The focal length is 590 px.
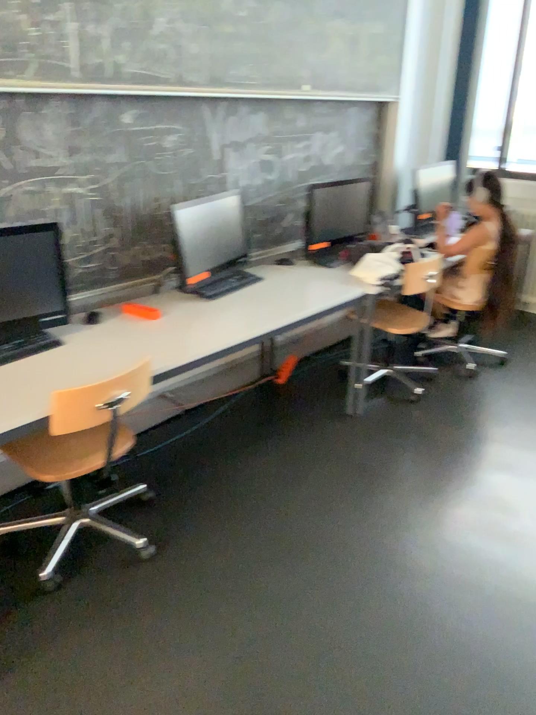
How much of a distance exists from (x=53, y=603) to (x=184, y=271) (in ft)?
4.86

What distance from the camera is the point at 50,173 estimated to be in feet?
7.86

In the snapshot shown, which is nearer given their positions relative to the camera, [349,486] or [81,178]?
[81,178]

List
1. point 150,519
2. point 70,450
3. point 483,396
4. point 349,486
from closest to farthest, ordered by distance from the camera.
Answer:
point 70,450
point 150,519
point 349,486
point 483,396

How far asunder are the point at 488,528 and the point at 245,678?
47.3 inches

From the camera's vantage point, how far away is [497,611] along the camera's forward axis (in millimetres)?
2025

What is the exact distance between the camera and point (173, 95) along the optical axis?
8.61 ft

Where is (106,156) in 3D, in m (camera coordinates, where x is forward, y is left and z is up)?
(2.56, 0.69, 0.83)

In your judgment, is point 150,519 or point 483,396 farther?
point 483,396

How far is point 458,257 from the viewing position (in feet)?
11.4

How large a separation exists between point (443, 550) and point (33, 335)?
176 centimetres

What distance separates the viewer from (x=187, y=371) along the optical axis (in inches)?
86.4

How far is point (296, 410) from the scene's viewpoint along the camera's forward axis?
10.9 feet

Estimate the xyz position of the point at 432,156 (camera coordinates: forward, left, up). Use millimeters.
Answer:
(4477, -1250, 1456)

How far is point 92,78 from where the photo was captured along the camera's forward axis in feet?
7.54

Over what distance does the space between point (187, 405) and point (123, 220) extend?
3.69 feet

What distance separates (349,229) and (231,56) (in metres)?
1.21

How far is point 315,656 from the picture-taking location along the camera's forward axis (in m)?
1.84

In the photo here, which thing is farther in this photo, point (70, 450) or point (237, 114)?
point (237, 114)

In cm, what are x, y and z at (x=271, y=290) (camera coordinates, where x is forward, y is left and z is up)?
(296, -2, 29)

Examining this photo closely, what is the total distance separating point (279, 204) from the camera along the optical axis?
350 cm

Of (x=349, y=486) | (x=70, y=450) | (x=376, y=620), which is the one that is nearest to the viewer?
(x=376, y=620)

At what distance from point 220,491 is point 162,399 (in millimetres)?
901
